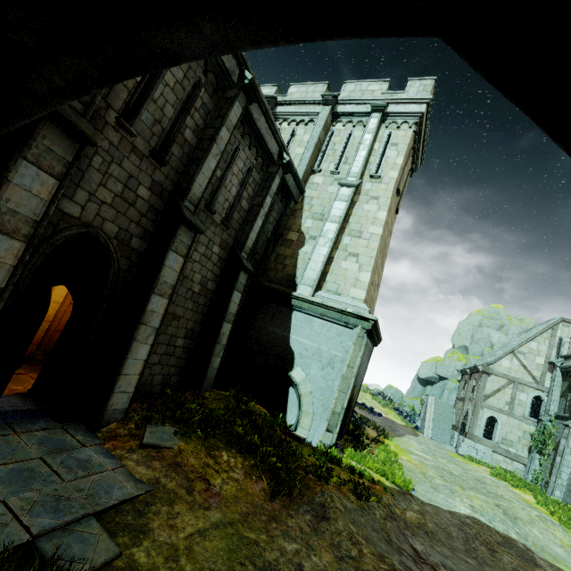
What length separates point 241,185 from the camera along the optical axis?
406 inches

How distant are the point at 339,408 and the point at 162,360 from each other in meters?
5.99

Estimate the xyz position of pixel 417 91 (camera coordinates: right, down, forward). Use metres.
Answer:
(6.17, -9.09, 13.38)

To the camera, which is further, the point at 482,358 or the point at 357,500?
the point at 482,358

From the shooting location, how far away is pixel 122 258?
6.78m

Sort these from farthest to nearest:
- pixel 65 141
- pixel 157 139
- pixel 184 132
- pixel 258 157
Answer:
pixel 258 157 → pixel 184 132 → pixel 157 139 → pixel 65 141

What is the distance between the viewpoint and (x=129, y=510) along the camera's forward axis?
4.50 m

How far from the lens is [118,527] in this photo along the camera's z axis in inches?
163

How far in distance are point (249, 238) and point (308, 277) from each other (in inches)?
110

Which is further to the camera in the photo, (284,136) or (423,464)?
(284,136)

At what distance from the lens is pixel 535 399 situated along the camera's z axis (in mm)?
34125

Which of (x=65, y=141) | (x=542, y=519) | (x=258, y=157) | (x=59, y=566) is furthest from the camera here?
(x=542, y=519)

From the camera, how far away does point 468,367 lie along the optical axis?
92.5 feet

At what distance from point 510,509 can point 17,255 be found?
17879 millimetres

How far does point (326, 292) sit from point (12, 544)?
9.94 m

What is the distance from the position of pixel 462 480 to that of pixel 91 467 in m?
15.4

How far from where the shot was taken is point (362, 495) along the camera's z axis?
7.13 m

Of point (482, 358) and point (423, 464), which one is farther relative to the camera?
point (482, 358)

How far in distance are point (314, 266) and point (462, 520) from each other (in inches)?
384

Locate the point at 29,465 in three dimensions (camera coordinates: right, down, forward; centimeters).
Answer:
(-405, 285, 453)

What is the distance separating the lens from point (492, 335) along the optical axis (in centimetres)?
3841

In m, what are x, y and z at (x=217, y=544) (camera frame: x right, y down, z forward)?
(-1.08, 4.12, 4.54)

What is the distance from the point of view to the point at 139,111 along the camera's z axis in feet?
21.0
